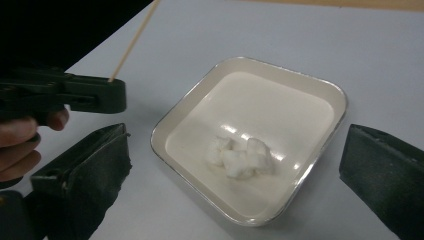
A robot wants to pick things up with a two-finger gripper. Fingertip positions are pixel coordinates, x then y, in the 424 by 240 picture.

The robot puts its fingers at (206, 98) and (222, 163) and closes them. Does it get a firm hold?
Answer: No

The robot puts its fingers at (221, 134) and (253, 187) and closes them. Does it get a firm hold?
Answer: Yes

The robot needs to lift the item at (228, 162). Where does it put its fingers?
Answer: [[216, 132], [272, 189]]

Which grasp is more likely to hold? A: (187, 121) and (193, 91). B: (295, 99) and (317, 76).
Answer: B

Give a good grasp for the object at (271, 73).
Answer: [[293, 154], [331, 174]]

